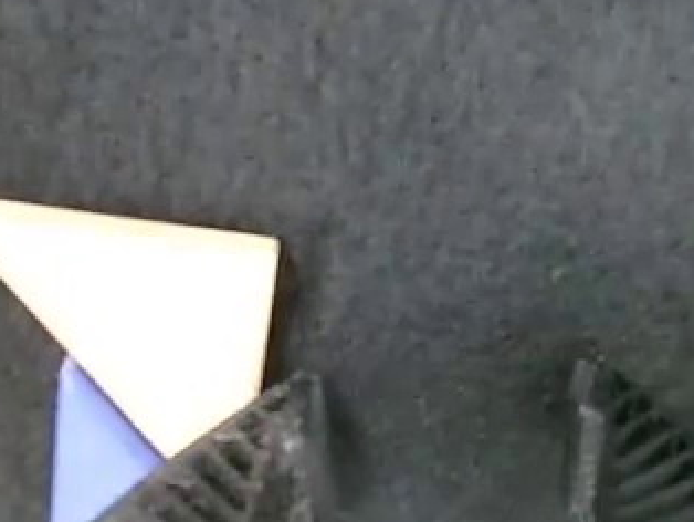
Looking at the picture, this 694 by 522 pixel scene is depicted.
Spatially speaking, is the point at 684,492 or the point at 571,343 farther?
the point at 571,343

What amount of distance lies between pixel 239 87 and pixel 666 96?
0.048m

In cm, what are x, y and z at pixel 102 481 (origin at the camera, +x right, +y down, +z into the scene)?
(-2.8, 2.6, 11.9)

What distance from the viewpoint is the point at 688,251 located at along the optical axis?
4.58 inches

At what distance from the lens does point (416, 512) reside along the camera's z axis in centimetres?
12.7

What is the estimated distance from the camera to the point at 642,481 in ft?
0.327

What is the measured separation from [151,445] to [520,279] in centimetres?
4.8

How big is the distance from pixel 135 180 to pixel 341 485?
1.79 inches

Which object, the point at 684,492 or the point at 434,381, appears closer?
the point at 684,492

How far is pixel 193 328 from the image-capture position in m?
0.113

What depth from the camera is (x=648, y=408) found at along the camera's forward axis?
0.110 metres

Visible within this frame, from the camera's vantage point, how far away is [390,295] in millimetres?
119

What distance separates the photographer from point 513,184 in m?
0.114

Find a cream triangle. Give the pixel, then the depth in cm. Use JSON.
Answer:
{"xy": [140, 304], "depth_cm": 11.2}

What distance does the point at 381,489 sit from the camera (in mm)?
126

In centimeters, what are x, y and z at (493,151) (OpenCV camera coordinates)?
(1.7, -1.2, 11.3)

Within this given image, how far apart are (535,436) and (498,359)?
12 mm

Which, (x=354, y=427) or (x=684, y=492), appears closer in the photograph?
(x=684, y=492)
